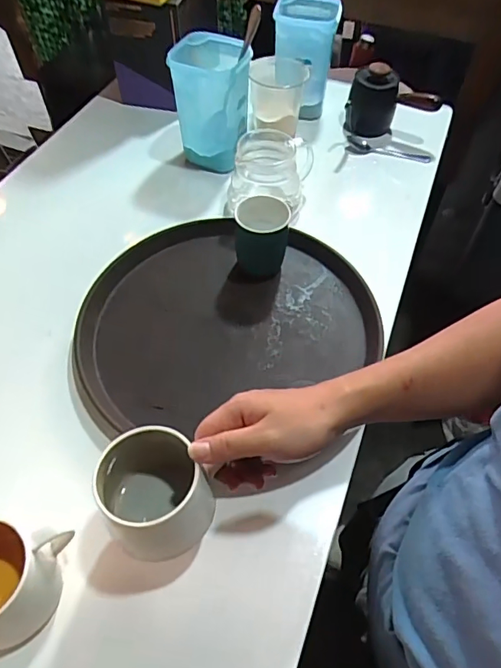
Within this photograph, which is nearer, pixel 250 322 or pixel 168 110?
pixel 250 322

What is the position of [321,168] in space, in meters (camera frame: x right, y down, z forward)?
(0.117, -0.271, 0.781)

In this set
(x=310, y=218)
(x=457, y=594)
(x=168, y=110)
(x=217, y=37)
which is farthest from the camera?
(x=310, y=218)

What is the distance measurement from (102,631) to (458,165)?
4.826 ft

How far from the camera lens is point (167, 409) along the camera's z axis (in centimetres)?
50.2

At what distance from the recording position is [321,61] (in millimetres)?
806

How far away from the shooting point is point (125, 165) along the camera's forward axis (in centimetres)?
75.8

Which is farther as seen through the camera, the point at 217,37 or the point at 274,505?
the point at 217,37

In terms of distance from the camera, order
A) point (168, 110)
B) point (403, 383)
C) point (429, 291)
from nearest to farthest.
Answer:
point (403, 383) < point (168, 110) < point (429, 291)

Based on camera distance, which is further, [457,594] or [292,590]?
[292,590]

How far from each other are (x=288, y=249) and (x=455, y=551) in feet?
1.390

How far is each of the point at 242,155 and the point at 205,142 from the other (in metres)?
0.127

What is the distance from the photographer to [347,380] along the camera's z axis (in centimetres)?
37.2

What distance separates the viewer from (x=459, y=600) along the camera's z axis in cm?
27.4

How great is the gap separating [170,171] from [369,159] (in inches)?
12.83

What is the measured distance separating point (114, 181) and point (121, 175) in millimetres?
16

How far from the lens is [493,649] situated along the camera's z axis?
240 mm

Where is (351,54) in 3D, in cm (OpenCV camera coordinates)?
(30.0, -82.5, 141.4)

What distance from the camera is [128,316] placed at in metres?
0.571

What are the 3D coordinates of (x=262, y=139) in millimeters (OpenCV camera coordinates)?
(17, -263, 651)

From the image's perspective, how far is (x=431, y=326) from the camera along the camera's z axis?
3.654 ft

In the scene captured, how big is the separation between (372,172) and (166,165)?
34.7 centimetres

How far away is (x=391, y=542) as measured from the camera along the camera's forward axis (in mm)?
397
